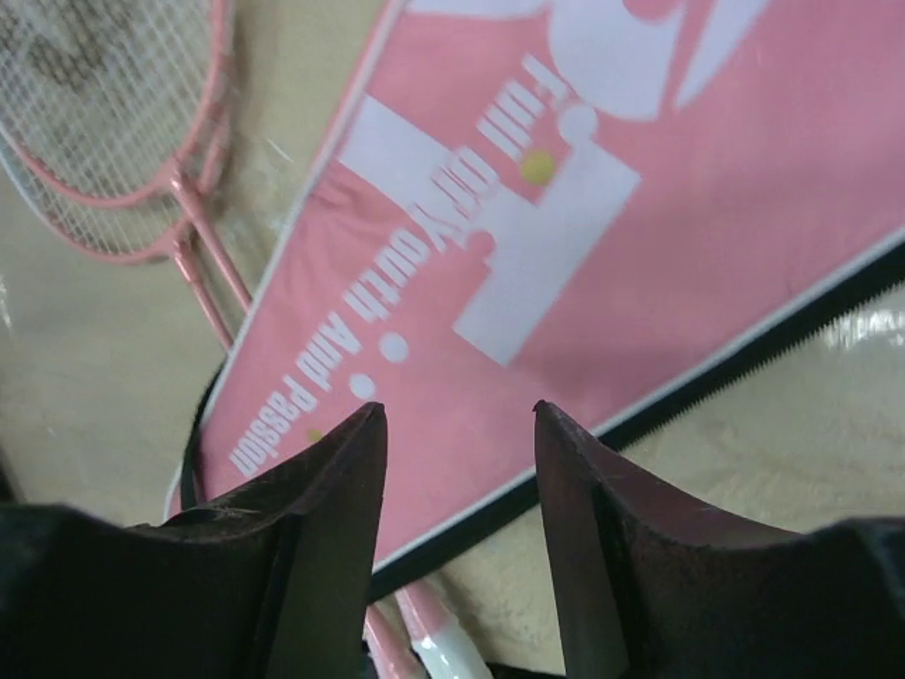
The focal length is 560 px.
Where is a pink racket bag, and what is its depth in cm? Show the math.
Pixel: (586, 205)
Endpoints: (256, 297), (866, 297)
Apparent span = 866 - 256 = 610 px
Physical span ~ 22.2 cm
Distance from the camera = focal length * physical span / apparent span = 560 * 22.2 / 610 = 20.4 cm
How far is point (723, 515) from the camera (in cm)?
7.5
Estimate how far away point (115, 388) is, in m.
0.367
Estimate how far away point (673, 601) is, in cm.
5.4
